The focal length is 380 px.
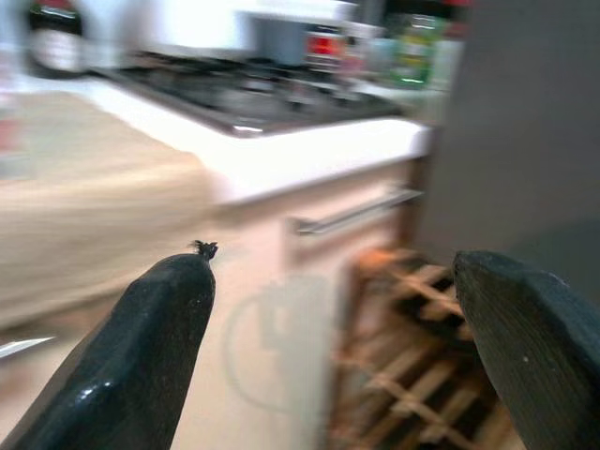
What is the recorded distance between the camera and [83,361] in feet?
0.190

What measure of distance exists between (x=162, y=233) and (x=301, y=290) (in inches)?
8.22

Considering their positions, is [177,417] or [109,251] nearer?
[177,417]

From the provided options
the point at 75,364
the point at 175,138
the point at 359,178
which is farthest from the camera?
the point at 359,178

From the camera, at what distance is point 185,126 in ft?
1.172

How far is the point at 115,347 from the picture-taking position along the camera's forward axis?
0.197 ft

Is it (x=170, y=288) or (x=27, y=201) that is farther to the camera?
(x=27, y=201)

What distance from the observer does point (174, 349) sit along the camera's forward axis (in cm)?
7.3

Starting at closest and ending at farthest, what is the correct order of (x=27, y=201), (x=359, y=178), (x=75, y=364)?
1. (x=75, y=364)
2. (x=27, y=201)
3. (x=359, y=178)

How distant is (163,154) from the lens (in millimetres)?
268

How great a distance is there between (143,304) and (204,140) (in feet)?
0.889

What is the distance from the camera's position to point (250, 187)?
308 millimetres

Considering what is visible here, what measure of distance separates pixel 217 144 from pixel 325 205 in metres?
0.134

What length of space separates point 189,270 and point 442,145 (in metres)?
0.420

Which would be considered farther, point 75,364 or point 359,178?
point 359,178

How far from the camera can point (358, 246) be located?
1.536 feet

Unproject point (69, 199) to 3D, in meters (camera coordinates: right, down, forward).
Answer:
(-0.133, -0.014, 0.216)

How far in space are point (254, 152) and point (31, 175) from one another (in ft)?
0.482

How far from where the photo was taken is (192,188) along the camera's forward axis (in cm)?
26.6

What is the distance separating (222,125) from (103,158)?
128 millimetres

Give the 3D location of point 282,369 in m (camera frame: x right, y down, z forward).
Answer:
(-0.026, 0.187, 0.488)

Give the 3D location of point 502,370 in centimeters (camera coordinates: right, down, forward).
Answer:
(4.1, 3.0, 7.9)

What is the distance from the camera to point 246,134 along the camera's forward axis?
1.114ft
